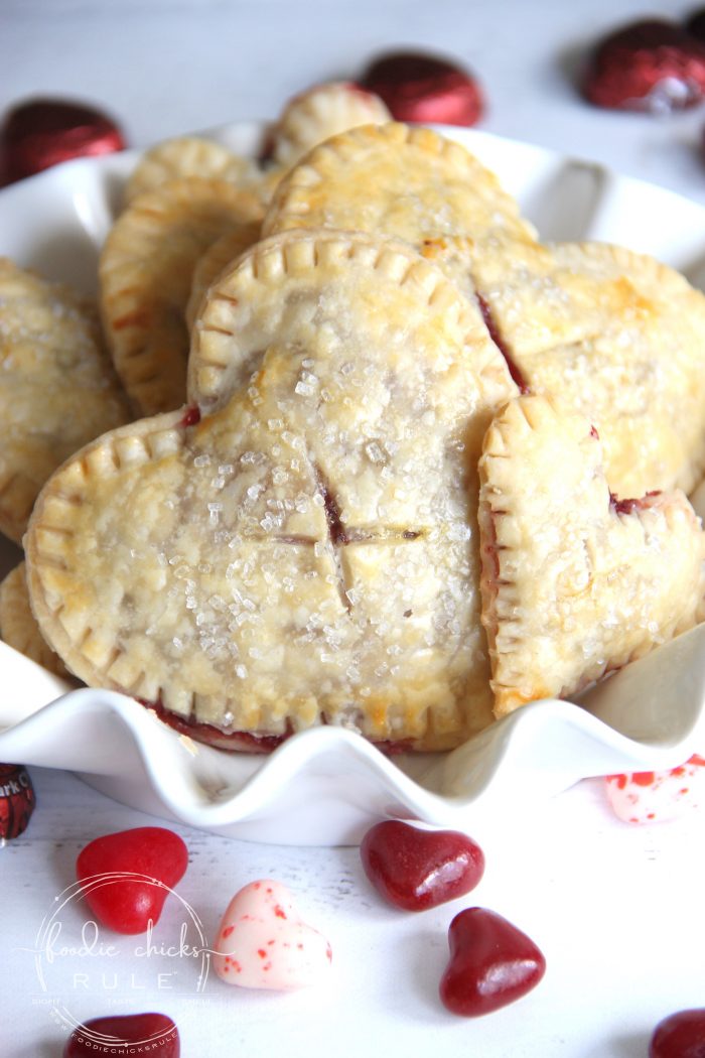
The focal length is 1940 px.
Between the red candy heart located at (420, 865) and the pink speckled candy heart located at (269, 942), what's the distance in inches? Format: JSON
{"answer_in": 1.1}

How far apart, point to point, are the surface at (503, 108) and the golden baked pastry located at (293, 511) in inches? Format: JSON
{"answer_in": 10.7}

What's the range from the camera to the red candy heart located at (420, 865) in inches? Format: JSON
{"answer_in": 12.0}

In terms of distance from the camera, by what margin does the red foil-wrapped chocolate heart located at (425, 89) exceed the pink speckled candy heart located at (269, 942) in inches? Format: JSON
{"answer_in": 8.3}

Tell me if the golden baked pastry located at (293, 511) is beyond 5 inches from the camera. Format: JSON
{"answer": true}

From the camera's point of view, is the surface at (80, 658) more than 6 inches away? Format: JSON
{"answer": true}

